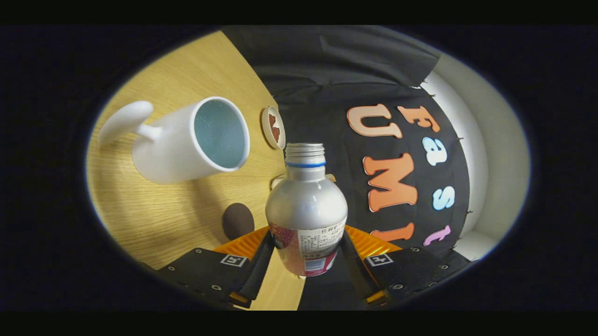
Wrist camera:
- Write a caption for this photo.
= A gripper holds a silver bottle above a table, with colourful letters on black cloth nearby.
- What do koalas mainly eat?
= Eucalyptus leaves
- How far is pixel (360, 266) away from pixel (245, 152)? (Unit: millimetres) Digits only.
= 134
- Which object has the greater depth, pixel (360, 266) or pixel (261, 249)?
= pixel (261, 249)
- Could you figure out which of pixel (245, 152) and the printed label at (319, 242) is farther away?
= pixel (245, 152)
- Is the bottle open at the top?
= Yes, the bottle has no cap on it.
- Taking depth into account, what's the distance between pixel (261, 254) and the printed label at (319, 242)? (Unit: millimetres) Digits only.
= 43
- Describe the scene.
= A wide fisheye view shows a two-fingered gripper holding a metallic bottle. A white mug lies on a light wooden surface to the left, near a small round item. To the right, orange, blue and pink letters are laid out on black fabric.
